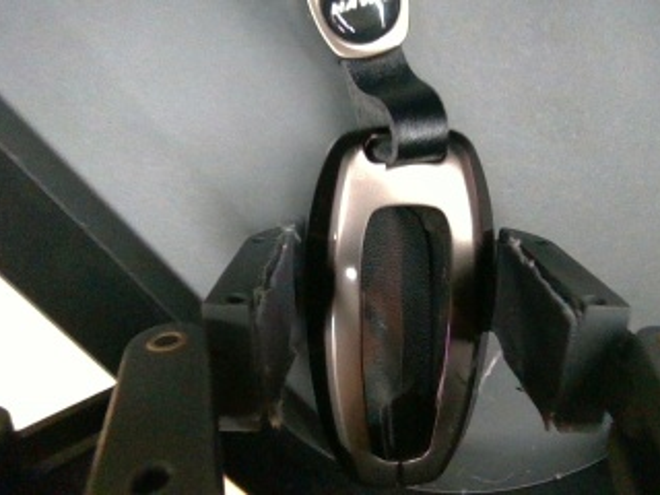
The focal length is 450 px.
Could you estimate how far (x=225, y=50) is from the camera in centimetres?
10.1

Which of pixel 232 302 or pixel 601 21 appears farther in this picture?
pixel 601 21

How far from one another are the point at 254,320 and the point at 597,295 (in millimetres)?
53

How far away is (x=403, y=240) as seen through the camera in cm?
8.6

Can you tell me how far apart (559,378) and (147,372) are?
6.2 cm

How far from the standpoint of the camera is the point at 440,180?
0.08 meters

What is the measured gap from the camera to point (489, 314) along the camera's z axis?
0.292ft

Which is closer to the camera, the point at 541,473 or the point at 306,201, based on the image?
the point at 306,201

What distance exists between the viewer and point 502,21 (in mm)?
101

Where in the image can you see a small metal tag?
(357, 19)

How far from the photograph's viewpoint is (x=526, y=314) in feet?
0.26

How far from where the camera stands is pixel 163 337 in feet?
0.23

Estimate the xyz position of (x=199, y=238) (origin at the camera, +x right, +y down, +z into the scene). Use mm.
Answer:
(-32, -2, 111)

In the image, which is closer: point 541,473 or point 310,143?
point 310,143

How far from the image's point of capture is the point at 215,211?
0.361ft

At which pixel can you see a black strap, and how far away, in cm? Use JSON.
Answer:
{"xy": [401, 97], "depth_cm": 7.5}

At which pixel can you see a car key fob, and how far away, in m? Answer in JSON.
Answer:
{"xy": [399, 320], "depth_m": 0.090}

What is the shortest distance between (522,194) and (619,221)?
2.9 cm

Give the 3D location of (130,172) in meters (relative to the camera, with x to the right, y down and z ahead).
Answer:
(-0.046, -0.018, 0.107)

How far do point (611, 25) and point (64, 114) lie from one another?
0.13 metres
